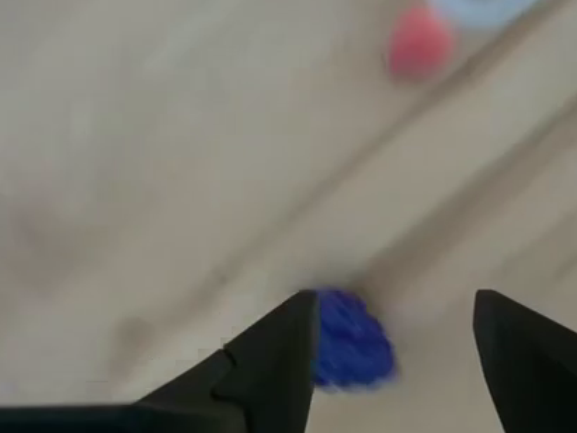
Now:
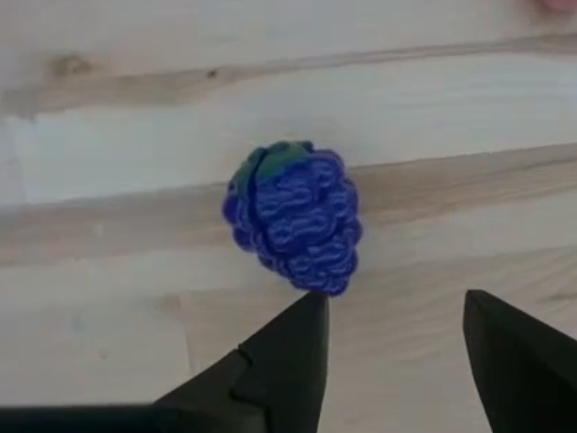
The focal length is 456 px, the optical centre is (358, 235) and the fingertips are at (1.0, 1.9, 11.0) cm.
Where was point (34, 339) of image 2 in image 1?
out of view
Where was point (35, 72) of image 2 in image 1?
[112, 342]
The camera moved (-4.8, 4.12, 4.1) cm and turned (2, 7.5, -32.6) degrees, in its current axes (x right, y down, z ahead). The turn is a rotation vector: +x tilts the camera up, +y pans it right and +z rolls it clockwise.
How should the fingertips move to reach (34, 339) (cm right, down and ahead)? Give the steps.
In image 1: out of view, so can't triangulate
Estimated depth ≈ 20.2 cm
Right of the camera ≈ -14.6 cm
Down from the camera ≈ 4.7 cm
From the fingertips = (right, down, depth) − fingertips = (-14.6, 4.7, 20.2) − (1.0, 1.9, 11.0) = (-15.6, 2.8, 9.2) cm
Between the fingers? no
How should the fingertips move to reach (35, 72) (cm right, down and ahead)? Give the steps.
In image 1: (112, 342)
Lens distortion: small
Corrected for the turn = (112, 342) rotated by (-2, -7.5, 32.6) degrees = (4, 187)
Shift in y = 187 − 72 = 115 px
Pixels from centre = 187 − 235 = -48 px
Depth = (focal length × move down − pixels from centre × move ahead) ÷ shift = (456 × 4.12 − (-48) × 4.1) ÷ 115 = (1878.72 − (-196.8)) ÷ 115 = 2075.52 ÷ 115 = 18.0 cm
Right of the camera ≈ -12.9 cm
Down from the camera ≈ -6.5 cm
From the fingertips = (right, down, depth) − fingertips = (-12.9, -6.5, 18.0) − (1.0, 1.9, 11.0) = (-13.9, -8.4, 7.0) cm
Between the fingers? no
